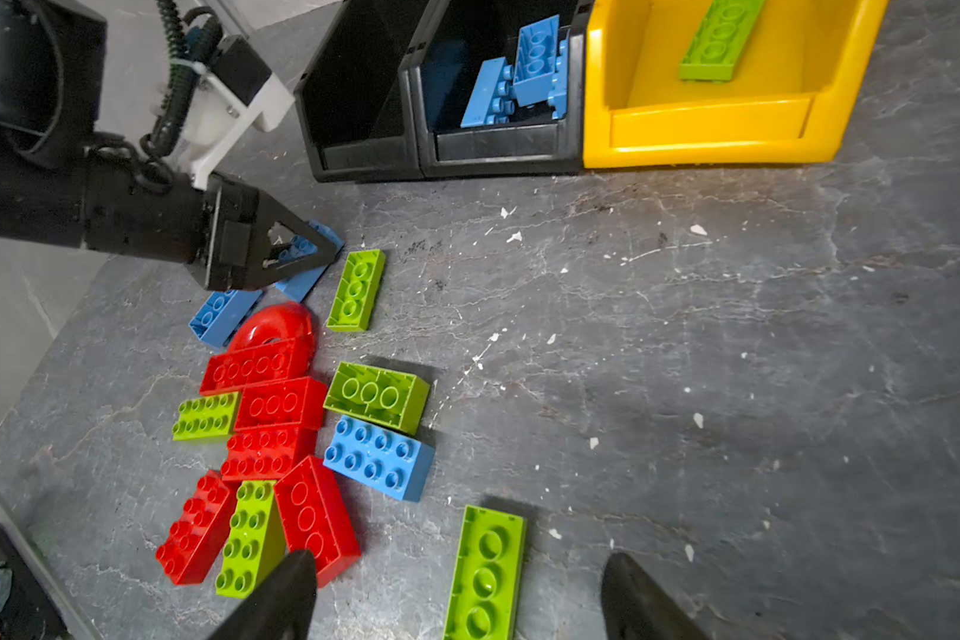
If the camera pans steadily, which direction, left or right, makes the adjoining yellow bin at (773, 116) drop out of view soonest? left
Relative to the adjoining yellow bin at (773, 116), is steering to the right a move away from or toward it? toward
